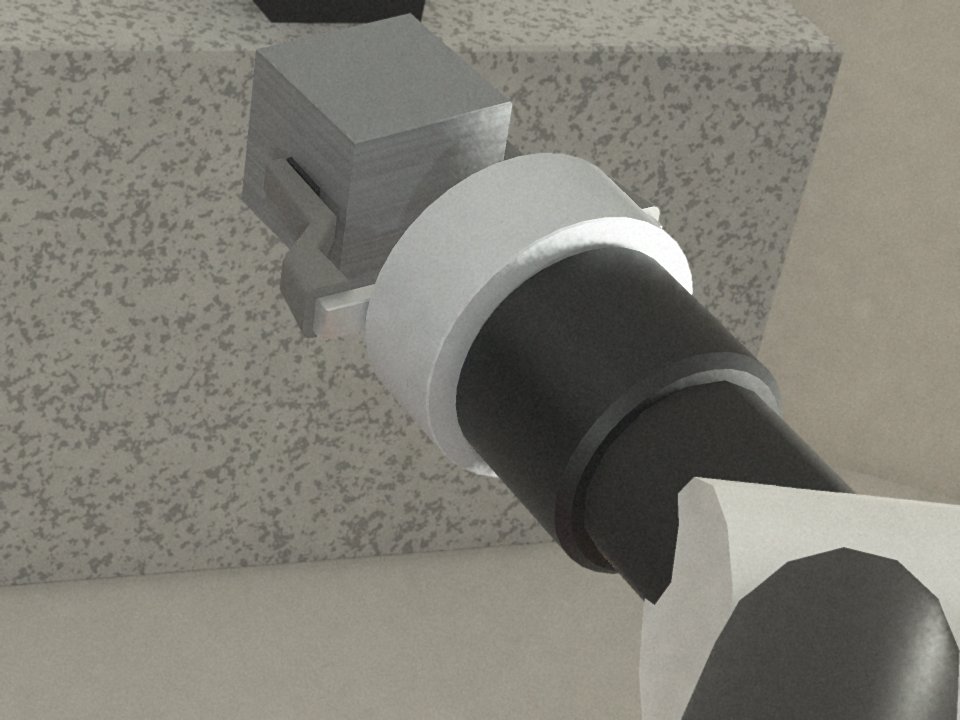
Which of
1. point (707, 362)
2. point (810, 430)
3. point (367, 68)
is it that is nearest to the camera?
point (707, 362)

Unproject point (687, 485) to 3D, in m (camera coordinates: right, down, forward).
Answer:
(0.049, 0.030, 0.733)

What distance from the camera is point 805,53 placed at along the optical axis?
9.708 ft

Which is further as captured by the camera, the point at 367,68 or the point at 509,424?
the point at 367,68

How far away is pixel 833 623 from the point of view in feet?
2.018

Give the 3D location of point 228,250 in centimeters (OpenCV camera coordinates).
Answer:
(-22.6, -9.8, 279.5)

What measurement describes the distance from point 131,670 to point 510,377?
208.6 centimetres

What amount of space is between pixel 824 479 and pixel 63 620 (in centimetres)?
218.4

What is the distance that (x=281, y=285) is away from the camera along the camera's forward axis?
2.702 ft

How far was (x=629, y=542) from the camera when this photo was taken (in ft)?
2.461

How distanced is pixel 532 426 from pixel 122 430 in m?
2.111

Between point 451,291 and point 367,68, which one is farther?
point 367,68

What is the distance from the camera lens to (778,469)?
738 mm

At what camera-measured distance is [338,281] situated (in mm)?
810

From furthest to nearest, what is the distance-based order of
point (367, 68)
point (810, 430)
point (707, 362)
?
point (810, 430)
point (367, 68)
point (707, 362)

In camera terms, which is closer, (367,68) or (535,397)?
(535,397)

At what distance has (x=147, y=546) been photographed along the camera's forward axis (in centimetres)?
293.3

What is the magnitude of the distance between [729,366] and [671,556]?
55 mm

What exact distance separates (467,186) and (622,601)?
7.577ft

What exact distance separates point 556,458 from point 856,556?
0.308 feet

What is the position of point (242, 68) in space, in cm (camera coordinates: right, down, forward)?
(-20.6, -25.3, 270.1)

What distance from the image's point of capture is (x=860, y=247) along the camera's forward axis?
329.8cm

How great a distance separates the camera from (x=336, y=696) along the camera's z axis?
2847mm
